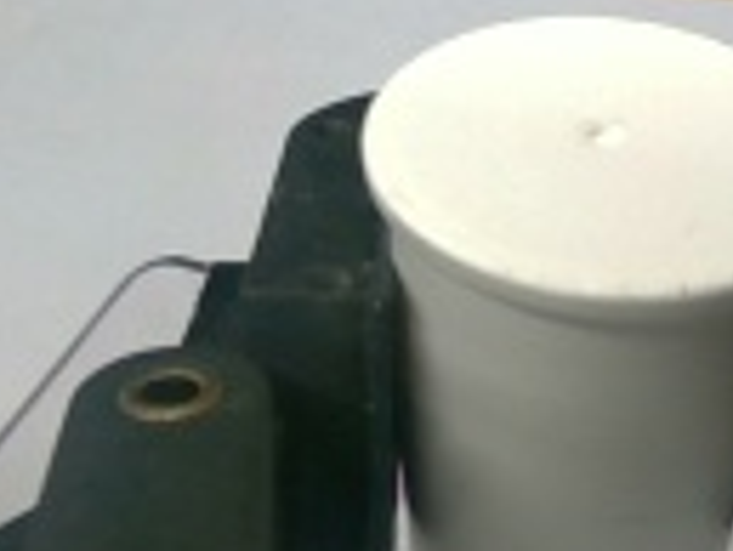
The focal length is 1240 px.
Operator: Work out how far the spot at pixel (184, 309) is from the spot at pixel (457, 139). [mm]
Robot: 269 millimetres
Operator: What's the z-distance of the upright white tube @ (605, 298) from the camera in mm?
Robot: 69 millimetres
